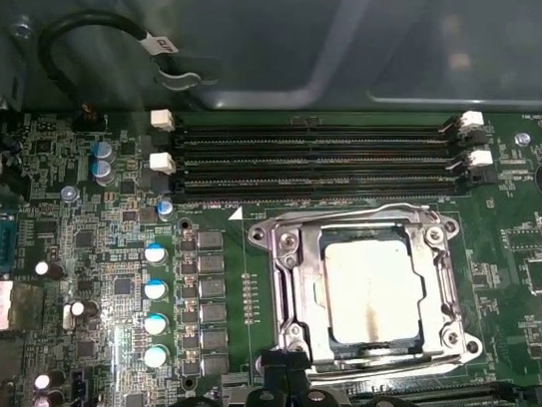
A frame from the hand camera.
the cpu at (370, 291) distance from the green motherboard at (93, 274) ... 120 mm.
camera depth of the open metal-framed socket at (283, 241) ... 176 mm.
measured depth of the cpu at (370, 291) ... 173 mm.
Distance (the open metal-framed socket at (283, 241), the point at (148, 217)) ... 61 mm.
estimated depth of the point at (485, 28) ... 159 mm.
the point at (485, 28) to the point at (297, 183) dist ... 98 mm.
